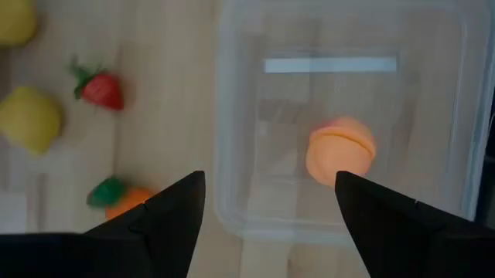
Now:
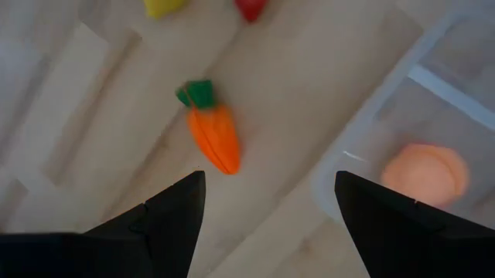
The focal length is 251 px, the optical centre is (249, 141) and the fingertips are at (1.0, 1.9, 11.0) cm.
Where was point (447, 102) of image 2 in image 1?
[313, 74]
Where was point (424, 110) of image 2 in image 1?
[301, 92]
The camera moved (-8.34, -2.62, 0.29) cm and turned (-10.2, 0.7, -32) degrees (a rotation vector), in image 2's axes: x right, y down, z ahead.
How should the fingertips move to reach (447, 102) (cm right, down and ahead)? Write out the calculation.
Same point in image 1: (313, 74)
Lens distortion: small
With the camera's turn undone = (313, 74) rotated by (10.2, -0.7, 32) degrees = (352, 73)
Parallax in x = 352 - 447 = -95 px
Pixels from centre = 352 - 249 = 103 px
Depth = (focal length * move right - pixels from centre * move ahead) / parallax = (251 * (-8.34) - 103 * 0.29) / (-95) = (-2093.34 - 29.87) / (-95) = -2123.21 / (-95) = 22.3 cm
Right of the camera: about 17.8 cm
Down from the camera: about -3.6 cm
From the fingertips = (right, down, depth) - fingertips = (17.8, -3.6, 22.3) - (1.0, 1.9, 11.0) = (16.8, -5.5, 11.3) cm
Between the fingers? no
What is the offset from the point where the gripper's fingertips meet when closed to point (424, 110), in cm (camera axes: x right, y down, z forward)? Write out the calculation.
Same point in image 1: (301, 92)
Lens distortion: small
With the camera's turn undone = (301, 92) rotated by (10.2, -0.7, 32) degrees = (331, 82)
Parallax in x = 331 - 424 = -93 px
Pixels from centre = 331 - 249 = 82 px
Depth = (focal length * move right - pixels from centre * move ahead) / parallax = (251 * (-8.34) - 82 * 0.29) / (-93) = (-2093.34 - 23.78) / (-93) = -2117.12 / (-93) = 22.8 cm
Right of the camera: about 16.1 cm
Down from the camera: about -2.8 cm
From the fingertips = (right, down, depth) - fingertips = (16.1, -2.8, 22.8) - (1.0, 1.9, 11.0) = (15.1, -4.7, 11.8) cm
Between the fingers? no
